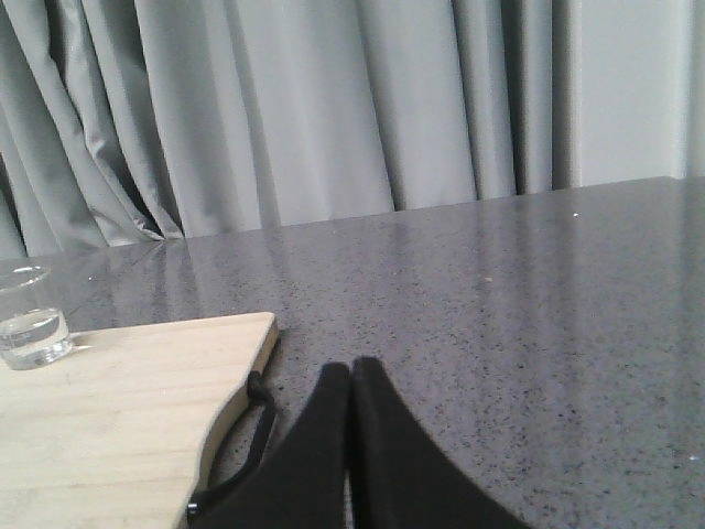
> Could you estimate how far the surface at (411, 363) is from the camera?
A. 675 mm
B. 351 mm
B
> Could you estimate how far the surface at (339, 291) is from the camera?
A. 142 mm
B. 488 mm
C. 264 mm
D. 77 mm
B
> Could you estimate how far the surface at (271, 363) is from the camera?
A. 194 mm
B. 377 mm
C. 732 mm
B
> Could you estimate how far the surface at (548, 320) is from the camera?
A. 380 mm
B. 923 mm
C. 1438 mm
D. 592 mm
A
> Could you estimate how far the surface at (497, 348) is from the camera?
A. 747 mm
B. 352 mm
B
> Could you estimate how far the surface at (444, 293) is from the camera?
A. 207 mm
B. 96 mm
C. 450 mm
C
